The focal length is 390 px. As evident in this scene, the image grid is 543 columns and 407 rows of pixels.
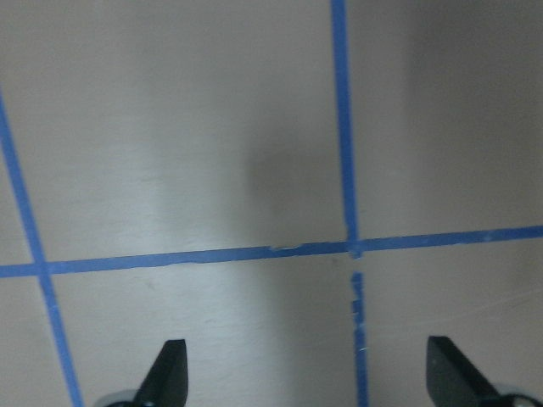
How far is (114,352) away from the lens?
31.7cm

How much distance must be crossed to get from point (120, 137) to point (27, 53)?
0.255 feet

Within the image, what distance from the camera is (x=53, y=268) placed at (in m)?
0.297

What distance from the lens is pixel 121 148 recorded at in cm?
27.5

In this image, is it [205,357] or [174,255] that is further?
[205,357]

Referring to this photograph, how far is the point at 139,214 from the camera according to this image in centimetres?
28.8

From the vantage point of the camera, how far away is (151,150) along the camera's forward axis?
276 millimetres

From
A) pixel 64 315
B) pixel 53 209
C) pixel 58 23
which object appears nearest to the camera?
pixel 58 23

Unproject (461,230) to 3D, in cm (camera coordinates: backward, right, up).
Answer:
(-29.7, 14.2, -1.9)

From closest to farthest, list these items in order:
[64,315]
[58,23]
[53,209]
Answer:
[58,23] < [53,209] < [64,315]

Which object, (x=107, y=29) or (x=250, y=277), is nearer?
(x=107, y=29)

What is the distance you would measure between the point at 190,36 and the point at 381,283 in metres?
0.226

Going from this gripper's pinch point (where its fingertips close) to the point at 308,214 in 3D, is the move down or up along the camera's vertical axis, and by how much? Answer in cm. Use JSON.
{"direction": "up", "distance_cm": 5.0}

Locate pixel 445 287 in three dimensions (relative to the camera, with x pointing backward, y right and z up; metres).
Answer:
(-0.309, 0.135, -0.065)

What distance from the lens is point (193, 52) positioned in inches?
10.23

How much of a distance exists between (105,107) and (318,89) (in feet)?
0.477

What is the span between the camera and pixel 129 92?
266 millimetres

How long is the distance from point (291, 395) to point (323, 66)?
0.866ft

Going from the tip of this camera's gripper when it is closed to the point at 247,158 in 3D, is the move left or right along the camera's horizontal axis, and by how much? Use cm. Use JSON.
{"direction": "left", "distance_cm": 3.1}

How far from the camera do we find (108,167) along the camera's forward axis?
10.97 inches

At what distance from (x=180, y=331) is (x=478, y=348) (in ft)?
0.805

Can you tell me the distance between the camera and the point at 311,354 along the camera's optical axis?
12.70 inches

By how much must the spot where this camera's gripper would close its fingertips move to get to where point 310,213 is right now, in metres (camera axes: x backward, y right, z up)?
(-0.131, 0.014, 0.051)

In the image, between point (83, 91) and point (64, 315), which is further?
point (64, 315)

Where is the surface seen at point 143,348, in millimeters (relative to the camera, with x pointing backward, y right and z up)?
(-317, -105, -115)

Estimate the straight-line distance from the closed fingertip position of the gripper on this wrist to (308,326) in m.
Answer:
0.161

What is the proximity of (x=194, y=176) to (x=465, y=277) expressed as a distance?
222 millimetres
